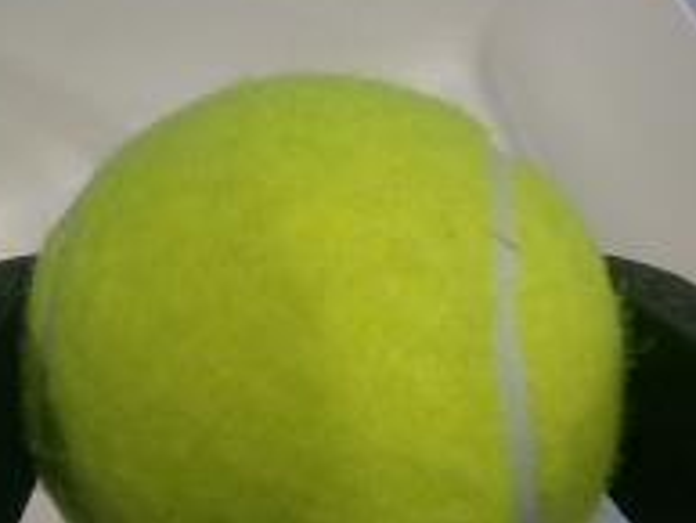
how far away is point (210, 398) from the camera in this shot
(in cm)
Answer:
About 6.9 cm from the camera.
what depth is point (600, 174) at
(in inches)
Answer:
It's roughly 12.1 in from the lens.
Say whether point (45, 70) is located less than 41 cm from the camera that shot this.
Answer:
yes
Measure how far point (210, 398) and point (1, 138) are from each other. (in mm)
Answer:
About 237 mm, straight-line.
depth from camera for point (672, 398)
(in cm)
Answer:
It's 8.8 cm away.
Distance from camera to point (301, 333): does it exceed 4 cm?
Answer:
yes
